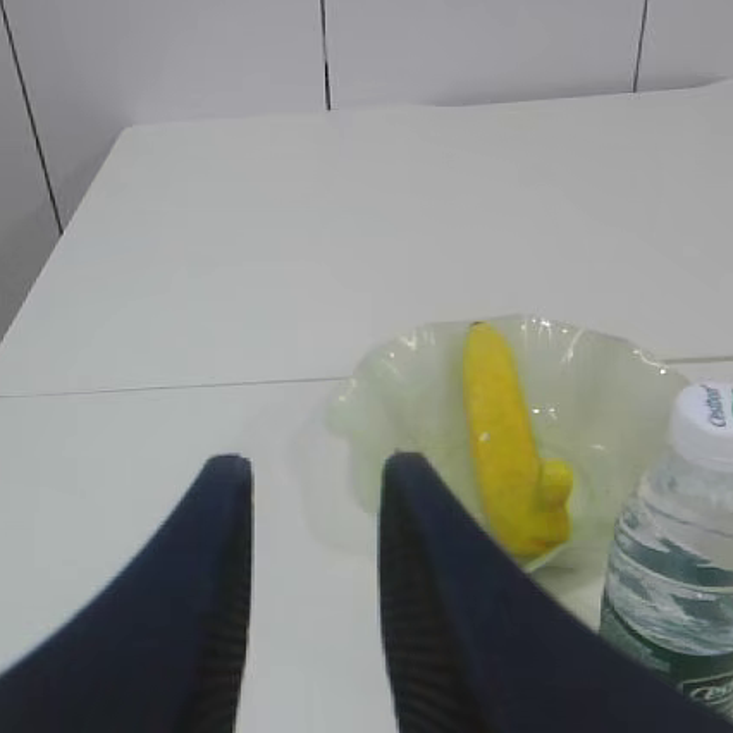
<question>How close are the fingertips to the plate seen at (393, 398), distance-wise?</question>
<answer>approximately 438 millimeters</answer>
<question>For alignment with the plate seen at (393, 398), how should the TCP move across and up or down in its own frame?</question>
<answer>right: 56 millimeters and down: 190 millimeters</answer>
